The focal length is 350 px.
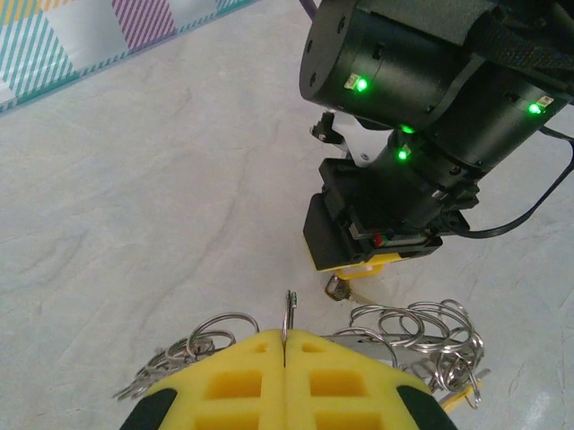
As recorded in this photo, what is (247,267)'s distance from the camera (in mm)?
339

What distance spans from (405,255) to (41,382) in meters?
0.306

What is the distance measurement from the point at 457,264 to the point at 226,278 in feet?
0.736

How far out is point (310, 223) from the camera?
0.271m

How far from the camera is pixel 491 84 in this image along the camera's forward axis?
0.502 feet

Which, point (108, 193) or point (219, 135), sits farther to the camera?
point (219, 135)

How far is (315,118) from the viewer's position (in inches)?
17.87

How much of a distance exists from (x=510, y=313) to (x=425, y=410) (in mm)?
322

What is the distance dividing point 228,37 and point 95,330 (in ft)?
1.535

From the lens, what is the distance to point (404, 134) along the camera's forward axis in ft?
0.635

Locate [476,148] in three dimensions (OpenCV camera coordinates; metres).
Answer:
(0.095, -0.033, 0.170)

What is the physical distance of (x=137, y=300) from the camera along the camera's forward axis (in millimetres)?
321

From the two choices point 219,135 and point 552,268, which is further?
point 219,135

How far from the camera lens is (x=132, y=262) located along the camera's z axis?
13.44 inches

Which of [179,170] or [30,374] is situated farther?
[179,170]

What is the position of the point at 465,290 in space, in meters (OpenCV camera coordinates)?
(0.172, 0.070, 0.327)

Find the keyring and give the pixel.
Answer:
(288, 309)

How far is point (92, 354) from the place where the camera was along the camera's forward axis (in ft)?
0.967
